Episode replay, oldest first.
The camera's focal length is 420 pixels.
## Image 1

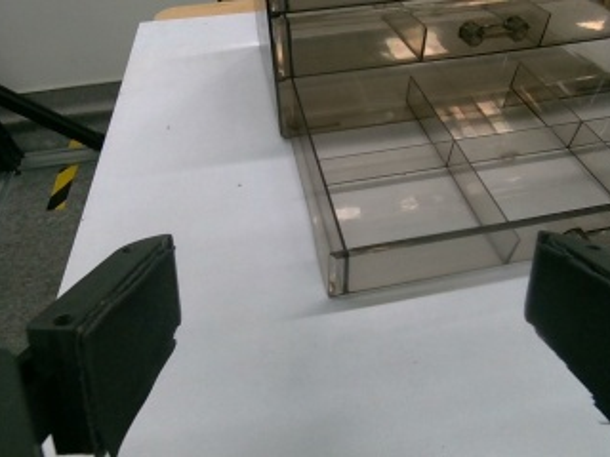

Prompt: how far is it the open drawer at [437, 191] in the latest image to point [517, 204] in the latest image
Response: Estimated: 39 mm.

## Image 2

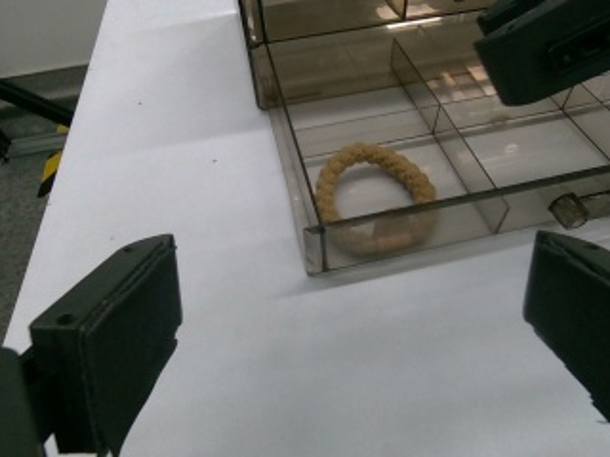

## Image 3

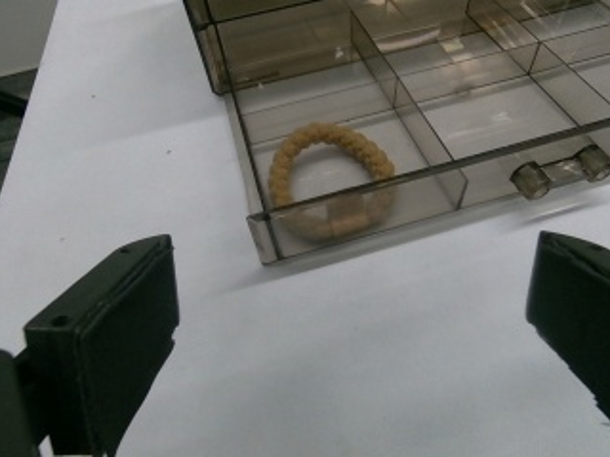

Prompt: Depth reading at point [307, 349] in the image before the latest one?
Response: 146 mm or so.

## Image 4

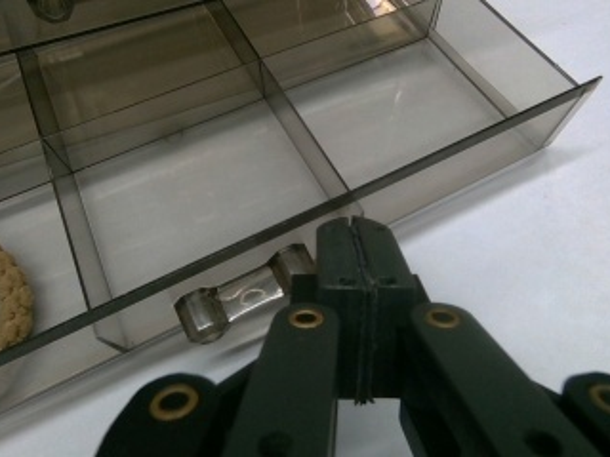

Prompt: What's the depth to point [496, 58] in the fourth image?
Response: 154 mm or so.

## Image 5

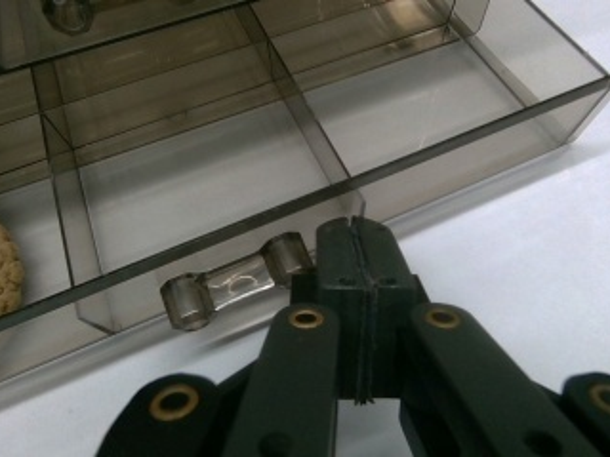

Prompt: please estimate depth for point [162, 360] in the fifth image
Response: Around 106 mm.

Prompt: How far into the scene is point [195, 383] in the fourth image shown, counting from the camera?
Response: About 58 mm.

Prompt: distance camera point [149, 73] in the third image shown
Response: That's 246 mm.

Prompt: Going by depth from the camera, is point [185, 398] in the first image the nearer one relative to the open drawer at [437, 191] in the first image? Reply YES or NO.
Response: YES

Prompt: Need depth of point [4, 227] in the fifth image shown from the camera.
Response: It's about 125 mm away.

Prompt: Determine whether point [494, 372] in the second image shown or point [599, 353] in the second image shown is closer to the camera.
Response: The nearer one is point [599, 353] in the second image shown.

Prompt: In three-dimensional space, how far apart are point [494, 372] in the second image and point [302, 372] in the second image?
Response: Looks like 64 mm.

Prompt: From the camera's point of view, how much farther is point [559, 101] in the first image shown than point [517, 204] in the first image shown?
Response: 57 mm, approximately.

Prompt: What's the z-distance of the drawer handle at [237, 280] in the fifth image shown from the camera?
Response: Depth: 89 mm.

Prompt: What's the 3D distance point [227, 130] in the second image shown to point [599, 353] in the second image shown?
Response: They're about 197 mm apart.

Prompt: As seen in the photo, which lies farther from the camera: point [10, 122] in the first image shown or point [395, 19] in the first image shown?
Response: My answer is point [10, 122] in the first image shown.

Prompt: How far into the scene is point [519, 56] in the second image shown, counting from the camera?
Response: It's roughly 117 mm from the lens.

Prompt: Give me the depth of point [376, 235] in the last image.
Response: The depth is 89 mm.

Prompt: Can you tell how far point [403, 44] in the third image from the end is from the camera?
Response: Depth: 230 mm.

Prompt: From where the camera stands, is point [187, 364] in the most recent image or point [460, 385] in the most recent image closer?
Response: Looks like point [460, 385] in the most recent image.

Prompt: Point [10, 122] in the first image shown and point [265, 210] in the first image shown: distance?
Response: It comes to 1451 mm.

